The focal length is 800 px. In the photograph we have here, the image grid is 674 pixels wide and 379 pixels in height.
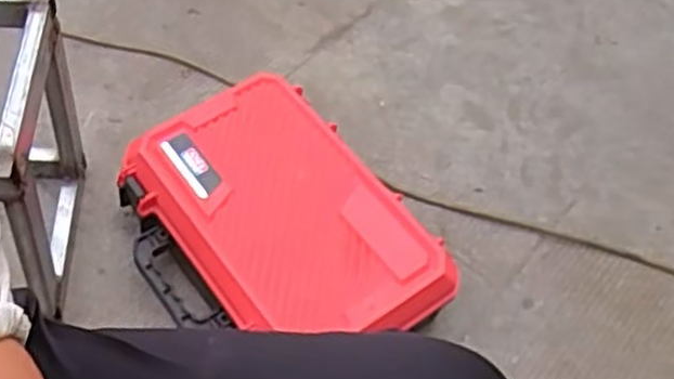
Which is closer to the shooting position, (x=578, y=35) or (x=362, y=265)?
(x=362, y=265)

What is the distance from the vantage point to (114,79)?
116.7cm

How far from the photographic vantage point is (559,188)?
1.173 meters

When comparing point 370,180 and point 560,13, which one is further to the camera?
point 560,13

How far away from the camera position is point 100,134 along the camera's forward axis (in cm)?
110.7

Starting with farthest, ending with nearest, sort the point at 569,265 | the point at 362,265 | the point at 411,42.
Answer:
the point at 411,42
the point at 569,265
the point at 362,265

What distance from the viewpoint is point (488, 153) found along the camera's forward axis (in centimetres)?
117.7

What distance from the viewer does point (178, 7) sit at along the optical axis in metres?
1.274

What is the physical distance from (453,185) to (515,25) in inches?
14.14

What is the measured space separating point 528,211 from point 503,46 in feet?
1.046

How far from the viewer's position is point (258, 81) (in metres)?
1.025

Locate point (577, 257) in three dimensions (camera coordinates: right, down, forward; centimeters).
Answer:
(30.0, 8.3, 110.1)

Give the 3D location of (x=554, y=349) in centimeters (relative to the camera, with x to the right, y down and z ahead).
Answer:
(24.9, 18.5, 102.2)

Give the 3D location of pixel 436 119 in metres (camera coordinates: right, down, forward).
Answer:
(0.141, -0.104, 1.205)

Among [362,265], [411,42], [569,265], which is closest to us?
[362,265]

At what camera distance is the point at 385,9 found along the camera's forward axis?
1344 mm

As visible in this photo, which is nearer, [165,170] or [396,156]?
[165,170]

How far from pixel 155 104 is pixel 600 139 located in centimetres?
64.0

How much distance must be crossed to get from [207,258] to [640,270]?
1.831 feet

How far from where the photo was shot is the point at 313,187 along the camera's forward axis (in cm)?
96.5

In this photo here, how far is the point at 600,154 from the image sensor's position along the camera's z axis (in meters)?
1.206

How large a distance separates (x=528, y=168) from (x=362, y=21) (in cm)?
35.4

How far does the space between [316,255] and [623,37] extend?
726mm
